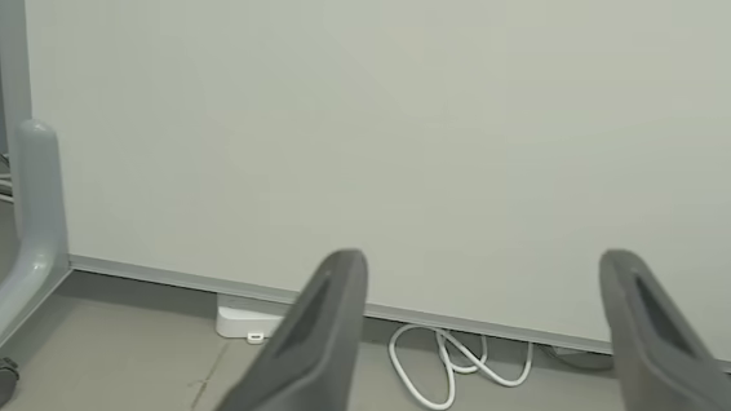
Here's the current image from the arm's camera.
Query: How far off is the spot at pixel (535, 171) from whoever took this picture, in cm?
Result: Close to 69.6 cm.
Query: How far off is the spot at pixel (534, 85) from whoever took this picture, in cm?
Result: Close to 64.9 cm.
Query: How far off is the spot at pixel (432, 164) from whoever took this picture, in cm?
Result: Close to 70.8 cm.
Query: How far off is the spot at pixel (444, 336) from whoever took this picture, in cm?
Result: Close to 87.0 cm.
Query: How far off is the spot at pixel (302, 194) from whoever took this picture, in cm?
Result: Close to 74.8 cm.
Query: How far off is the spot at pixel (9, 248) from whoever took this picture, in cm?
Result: Close to 94.7 cm.
